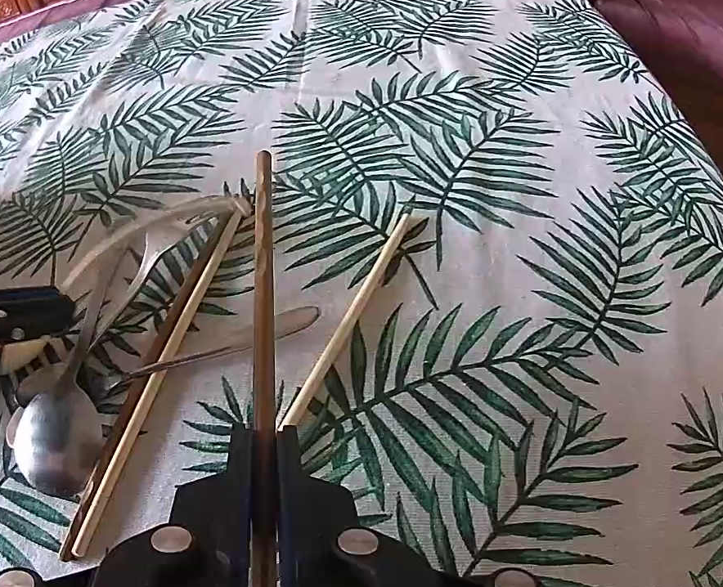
Between the surface at (285, 3) and the surface at (576, 272), the lens is nearest to the surface at (576, 272).
The distance separating the surface at (476, 561) and the surface at (184, 199) is roughly 24 cm.
From the look of it, the surface at (645, 355) is 20 cm from the camera.
The depth of the surface at (184, 199) exceeds that of the surface at (476, 561) by 12 cm.
